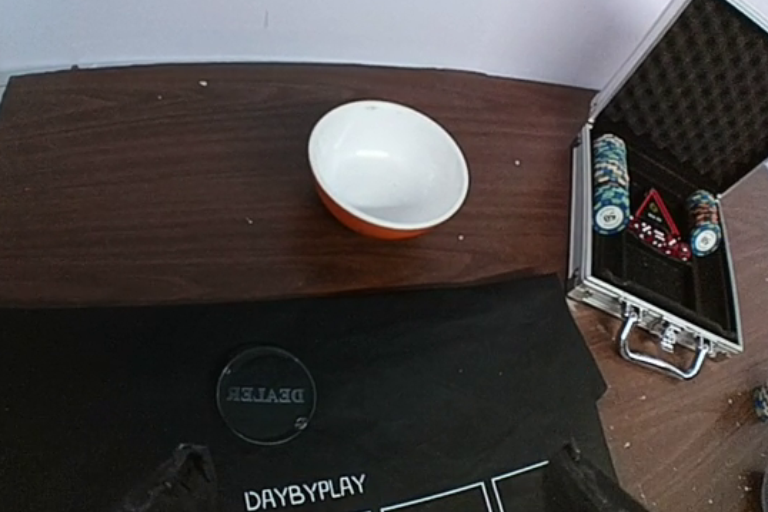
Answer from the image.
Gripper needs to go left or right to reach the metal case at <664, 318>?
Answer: From what I can see, right.
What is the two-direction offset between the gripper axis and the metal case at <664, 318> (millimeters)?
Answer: Shift 244 millimeters to the right and 131 millimeters down.
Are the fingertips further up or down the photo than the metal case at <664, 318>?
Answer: The fingertips are further down in the photo.
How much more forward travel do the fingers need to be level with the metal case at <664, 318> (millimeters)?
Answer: 235 millimeters more.
